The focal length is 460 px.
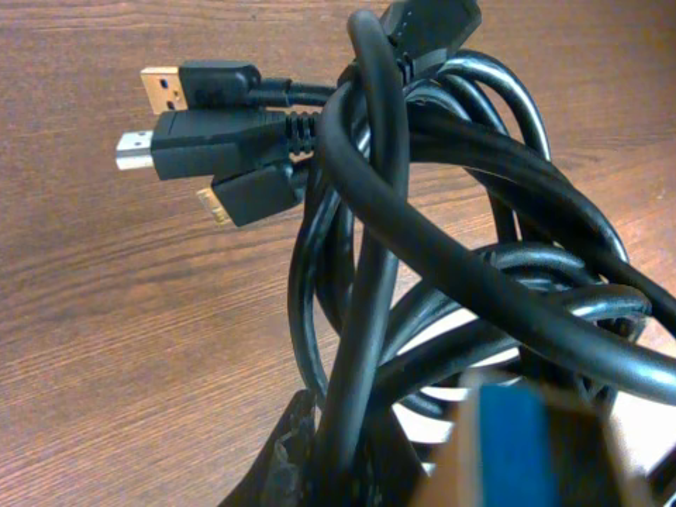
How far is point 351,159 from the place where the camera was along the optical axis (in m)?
0.075

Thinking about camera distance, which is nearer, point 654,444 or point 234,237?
point 234,237

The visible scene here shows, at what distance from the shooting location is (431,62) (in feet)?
0.324

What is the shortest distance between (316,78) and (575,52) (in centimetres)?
33.8

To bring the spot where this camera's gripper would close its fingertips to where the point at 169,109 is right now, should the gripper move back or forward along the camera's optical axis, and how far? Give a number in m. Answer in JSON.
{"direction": "forward", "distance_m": 0.025}

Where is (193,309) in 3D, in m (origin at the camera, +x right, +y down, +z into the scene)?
(-0.088, 0.034, 0.280)

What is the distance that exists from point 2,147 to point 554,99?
0.478 m

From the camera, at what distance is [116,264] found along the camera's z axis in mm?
265

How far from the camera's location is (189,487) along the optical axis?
26.2 cm

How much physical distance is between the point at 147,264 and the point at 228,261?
48mm

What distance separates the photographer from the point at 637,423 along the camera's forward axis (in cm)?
44.9

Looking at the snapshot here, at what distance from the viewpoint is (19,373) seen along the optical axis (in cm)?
23.7

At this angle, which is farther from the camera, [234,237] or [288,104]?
[234,237]

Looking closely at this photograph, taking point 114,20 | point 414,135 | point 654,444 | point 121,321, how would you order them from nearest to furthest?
point 414,135 < point 121,321 < point 114,20 < point 654,444

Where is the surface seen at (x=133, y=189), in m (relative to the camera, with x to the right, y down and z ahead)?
(-0.123, -0.038, 0.276)

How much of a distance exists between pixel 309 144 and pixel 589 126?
48.9 centimetres

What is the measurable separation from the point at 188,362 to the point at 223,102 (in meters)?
0.197

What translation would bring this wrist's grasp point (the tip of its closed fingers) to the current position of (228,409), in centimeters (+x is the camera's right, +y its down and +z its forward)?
(-6.8, 6.1, 18.4)

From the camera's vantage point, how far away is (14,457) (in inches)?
9.08

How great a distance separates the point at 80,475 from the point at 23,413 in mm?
44

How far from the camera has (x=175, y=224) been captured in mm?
284

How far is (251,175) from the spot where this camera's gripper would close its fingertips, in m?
0.060

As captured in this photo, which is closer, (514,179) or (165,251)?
(514,179)

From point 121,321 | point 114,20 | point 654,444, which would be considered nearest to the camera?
point 121,321

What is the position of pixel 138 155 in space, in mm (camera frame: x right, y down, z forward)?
(-47, -23, 110)

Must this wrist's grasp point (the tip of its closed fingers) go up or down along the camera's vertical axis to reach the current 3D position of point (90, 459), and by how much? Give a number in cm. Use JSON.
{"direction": "down", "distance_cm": 7.6}

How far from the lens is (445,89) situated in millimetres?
108
